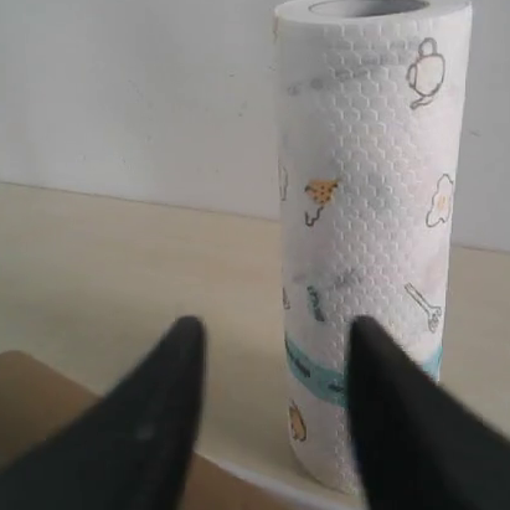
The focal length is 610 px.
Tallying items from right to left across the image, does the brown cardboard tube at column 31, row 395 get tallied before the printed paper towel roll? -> No
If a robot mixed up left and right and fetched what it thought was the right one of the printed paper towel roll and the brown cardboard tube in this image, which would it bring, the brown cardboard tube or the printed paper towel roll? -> The brown cardboard tube
